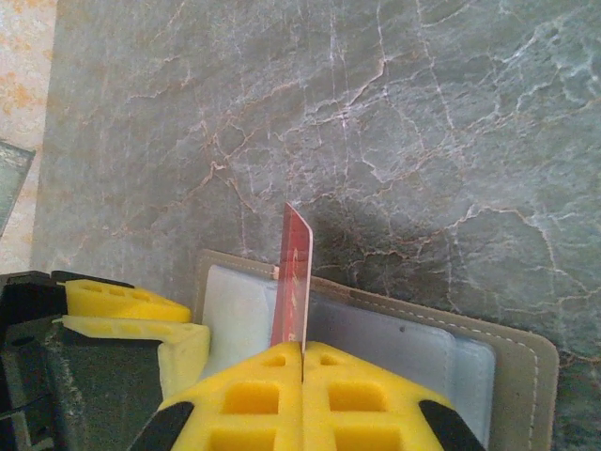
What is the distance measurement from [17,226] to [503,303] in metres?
0.679

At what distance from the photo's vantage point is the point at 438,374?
0.097 meters

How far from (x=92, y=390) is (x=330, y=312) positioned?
8.5 centimetres

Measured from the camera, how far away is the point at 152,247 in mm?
241

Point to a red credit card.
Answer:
[293, 282]

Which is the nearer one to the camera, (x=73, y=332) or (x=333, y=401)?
(x=333, y=401)

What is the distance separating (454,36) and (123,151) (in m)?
0.259

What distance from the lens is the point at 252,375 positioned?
73 millimetres

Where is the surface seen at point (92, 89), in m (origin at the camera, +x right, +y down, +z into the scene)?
(-0.206, -0.129, 0.354)

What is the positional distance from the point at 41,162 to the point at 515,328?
1.930 ft

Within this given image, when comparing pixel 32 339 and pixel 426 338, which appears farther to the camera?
pixel 32 339

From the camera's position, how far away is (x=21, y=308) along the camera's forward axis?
154mm

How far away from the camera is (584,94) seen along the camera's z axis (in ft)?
0.281

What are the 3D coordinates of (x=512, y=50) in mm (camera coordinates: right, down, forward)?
(55, -46, 97)

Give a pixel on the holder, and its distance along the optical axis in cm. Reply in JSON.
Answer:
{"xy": [526, 366], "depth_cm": 9.1}

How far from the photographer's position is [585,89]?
0.280 feet

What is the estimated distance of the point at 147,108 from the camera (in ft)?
0.852

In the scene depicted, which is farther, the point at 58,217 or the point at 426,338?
the point at 58,217

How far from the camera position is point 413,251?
11.4cm
